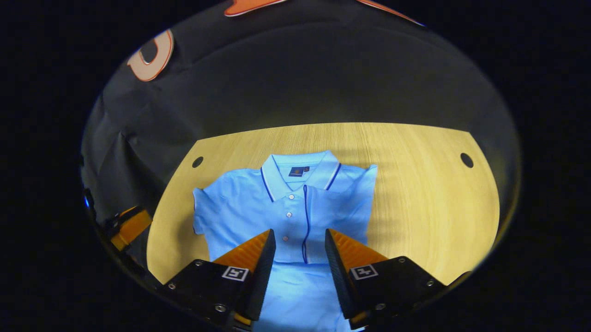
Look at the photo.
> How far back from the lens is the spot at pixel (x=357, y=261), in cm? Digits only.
8
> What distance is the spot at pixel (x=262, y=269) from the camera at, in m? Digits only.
0.08
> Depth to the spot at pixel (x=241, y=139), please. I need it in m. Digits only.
0.44
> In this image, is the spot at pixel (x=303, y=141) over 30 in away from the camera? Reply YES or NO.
NO.
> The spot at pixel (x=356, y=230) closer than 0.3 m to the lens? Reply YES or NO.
YES.
